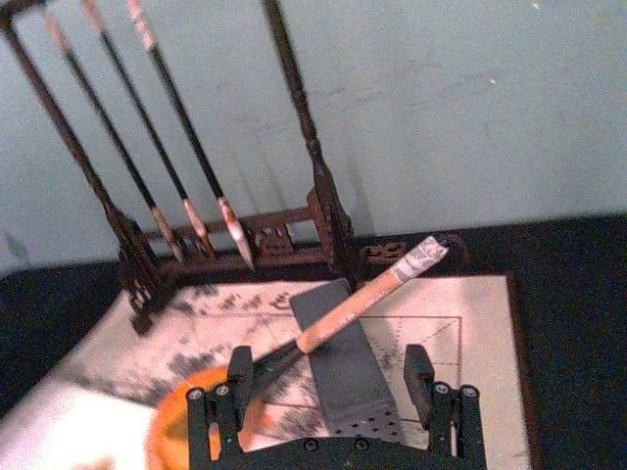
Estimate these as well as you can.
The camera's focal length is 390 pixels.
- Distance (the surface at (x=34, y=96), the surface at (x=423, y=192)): 54.8 centimeters
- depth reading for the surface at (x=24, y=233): 74.9 centimeters
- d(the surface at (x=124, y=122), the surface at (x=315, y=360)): 43.5 centimeters
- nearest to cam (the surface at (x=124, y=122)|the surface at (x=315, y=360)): the surface at (x=315, y=360)
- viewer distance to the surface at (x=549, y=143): 37.1 centimeters
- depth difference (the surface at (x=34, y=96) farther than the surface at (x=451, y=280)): 16.9 centimeters
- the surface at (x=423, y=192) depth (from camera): 44.1 centimeters
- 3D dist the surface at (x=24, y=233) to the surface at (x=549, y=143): 88.2 centimeters
